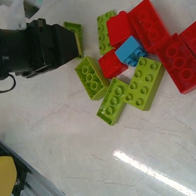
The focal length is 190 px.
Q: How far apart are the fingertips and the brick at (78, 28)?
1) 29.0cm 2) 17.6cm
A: 1)
